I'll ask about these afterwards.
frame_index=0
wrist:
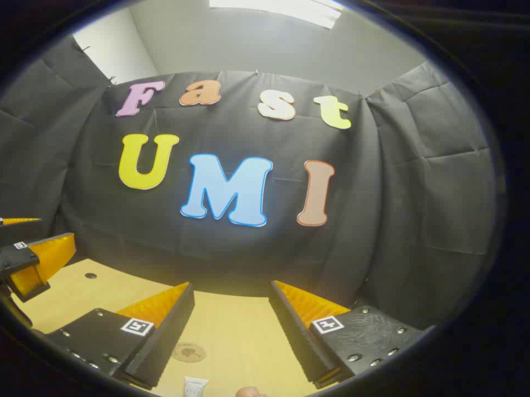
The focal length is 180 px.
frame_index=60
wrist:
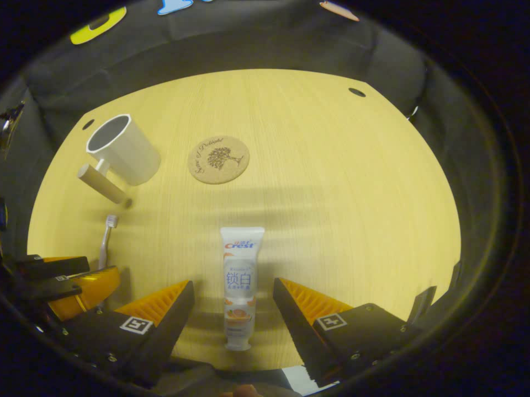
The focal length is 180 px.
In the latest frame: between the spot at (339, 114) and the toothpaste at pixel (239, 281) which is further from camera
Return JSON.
{"result": "spot at (339, 114)"}

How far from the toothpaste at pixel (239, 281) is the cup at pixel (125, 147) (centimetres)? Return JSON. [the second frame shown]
{"result_cm": 21.9}

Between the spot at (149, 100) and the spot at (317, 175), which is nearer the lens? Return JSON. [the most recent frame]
{"result": "spot at (317, 175)"}

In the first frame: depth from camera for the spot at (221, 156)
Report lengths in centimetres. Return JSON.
{"result_cm": 65.4}

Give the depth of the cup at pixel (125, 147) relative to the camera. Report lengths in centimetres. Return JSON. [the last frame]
{"result_cm": 16.0}

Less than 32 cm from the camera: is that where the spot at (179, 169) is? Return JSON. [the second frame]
{"result": true}

